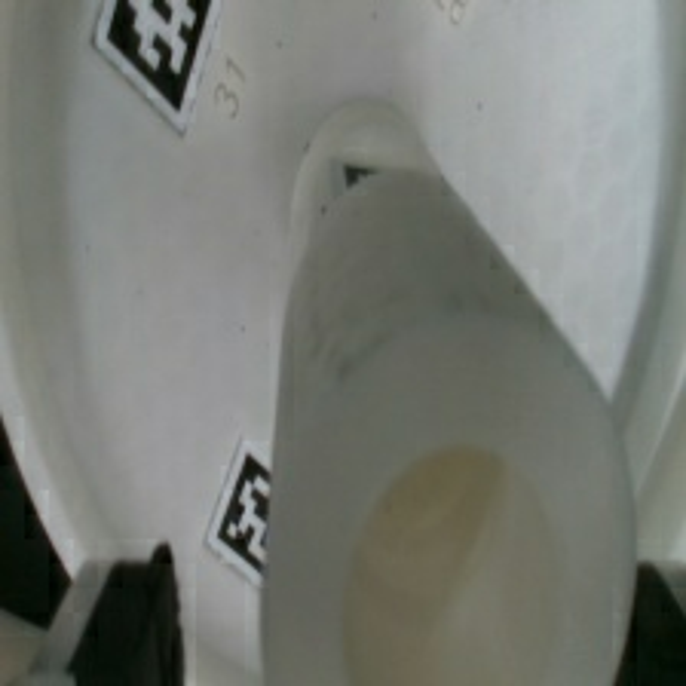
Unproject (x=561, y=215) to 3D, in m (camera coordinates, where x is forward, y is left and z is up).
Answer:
(0.145, -0.064, 0.020)

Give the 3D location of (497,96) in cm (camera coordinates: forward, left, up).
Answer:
(13.7, -4.2, 3.8)

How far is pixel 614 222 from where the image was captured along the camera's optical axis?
5.78 inches

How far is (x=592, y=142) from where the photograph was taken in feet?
0.46

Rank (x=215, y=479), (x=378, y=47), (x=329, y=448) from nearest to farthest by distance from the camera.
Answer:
(x=329, y=448), (x=378, y=47), (x=215, y=479)

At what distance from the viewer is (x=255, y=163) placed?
0.14 meters

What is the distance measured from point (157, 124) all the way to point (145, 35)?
1.3cm

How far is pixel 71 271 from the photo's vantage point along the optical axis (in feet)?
0.45

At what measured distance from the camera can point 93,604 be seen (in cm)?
7.1

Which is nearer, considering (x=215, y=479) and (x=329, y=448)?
(x=329, y=448)

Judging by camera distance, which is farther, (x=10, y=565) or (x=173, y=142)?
(x=10, y=565)

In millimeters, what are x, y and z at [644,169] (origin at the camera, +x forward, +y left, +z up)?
(144, -88, 28)

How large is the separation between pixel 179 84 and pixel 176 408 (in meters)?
0.06

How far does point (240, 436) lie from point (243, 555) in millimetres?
25

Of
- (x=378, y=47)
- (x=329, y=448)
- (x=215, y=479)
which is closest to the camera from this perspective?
(x=329, y=448)

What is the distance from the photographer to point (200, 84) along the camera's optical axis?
0.428 ft

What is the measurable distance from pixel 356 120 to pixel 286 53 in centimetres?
2.1

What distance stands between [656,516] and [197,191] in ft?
0.49

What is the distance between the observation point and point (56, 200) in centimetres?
13.3

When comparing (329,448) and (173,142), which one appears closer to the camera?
(329,448)

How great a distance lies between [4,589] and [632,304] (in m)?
0.21

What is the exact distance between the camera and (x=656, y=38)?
13.5 centimetres

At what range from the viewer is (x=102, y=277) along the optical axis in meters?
0.14
